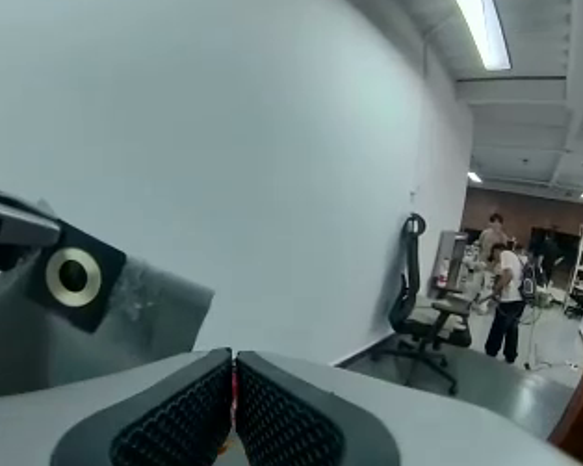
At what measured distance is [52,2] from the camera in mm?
415

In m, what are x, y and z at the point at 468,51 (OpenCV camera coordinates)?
(1.554, -1.465, 1.962)

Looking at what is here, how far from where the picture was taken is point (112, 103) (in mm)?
610

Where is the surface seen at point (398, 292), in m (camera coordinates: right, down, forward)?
(0.870, 0.482, 2.273)

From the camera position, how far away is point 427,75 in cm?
197.8

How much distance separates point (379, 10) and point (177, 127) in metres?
1.482

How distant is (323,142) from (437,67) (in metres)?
1.719

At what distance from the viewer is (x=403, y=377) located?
191.7cm

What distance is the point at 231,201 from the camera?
96.5cm

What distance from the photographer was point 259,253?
43.95 inches

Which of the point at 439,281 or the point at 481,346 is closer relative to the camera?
the point at 439,281

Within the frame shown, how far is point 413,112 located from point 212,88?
1583 millimetres

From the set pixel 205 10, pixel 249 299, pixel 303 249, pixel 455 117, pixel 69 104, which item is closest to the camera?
pixel 69 104

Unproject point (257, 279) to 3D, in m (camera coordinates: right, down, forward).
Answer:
(-0.137, 0.191, 1.141)

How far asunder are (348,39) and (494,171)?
561.3cm

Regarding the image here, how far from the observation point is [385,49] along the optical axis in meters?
1.489

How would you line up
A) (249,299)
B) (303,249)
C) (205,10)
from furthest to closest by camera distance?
1. (303,249)
2. (249,299)
3. (205,10)

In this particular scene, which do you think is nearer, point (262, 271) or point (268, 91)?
point (268, 91)

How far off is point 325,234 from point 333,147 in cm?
42.2

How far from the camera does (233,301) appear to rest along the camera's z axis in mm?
1080

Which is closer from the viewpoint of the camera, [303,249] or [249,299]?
[249,299]

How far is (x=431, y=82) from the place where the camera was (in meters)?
2.046

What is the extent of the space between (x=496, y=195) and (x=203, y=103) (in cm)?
659.5
